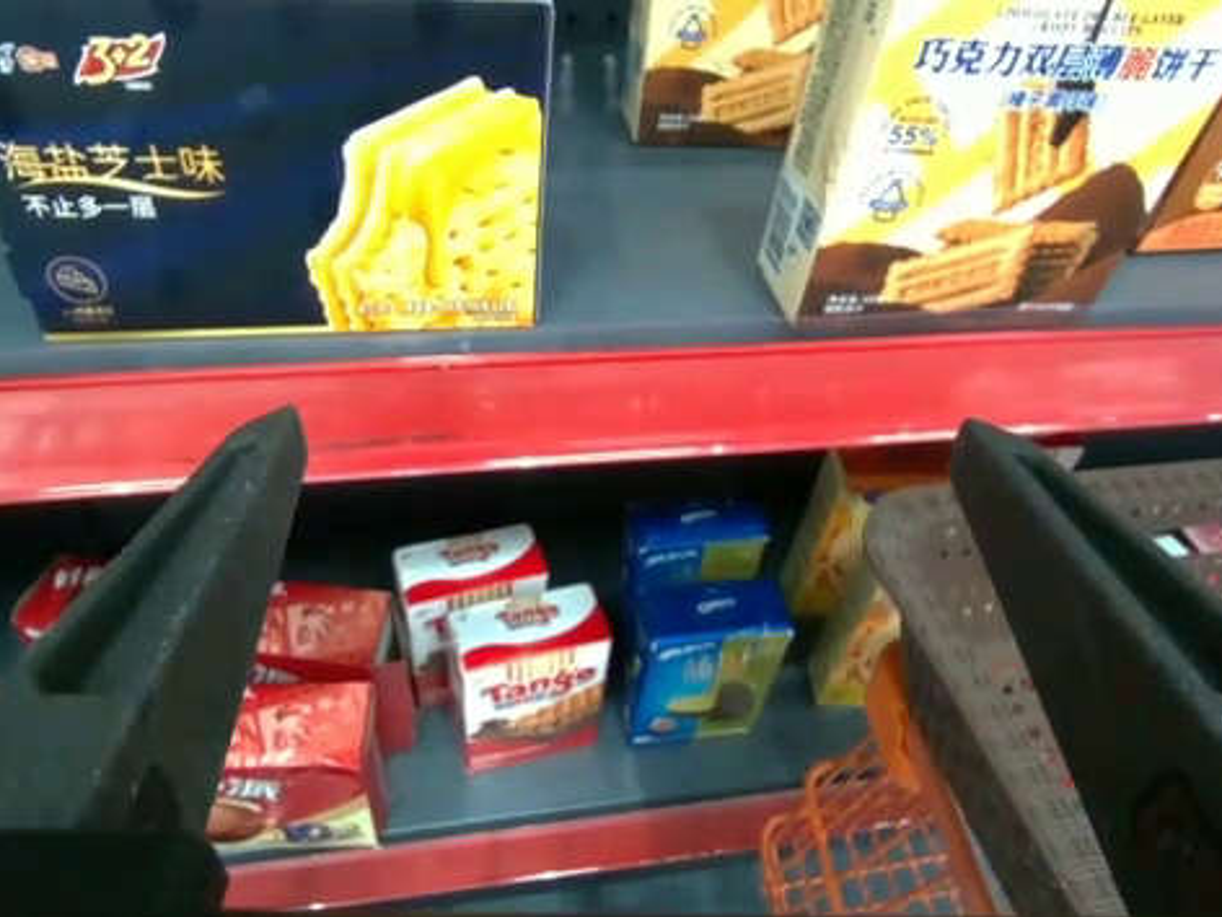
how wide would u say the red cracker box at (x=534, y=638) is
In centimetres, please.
Roughly 10.3 centimetres
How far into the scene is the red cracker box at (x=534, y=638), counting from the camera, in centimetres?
Roughly 56.1 centimetres
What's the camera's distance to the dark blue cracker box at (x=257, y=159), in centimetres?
Roughly 24.5 centimetres
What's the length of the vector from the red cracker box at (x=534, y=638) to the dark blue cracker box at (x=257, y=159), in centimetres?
Roughly 38.1 centimetres
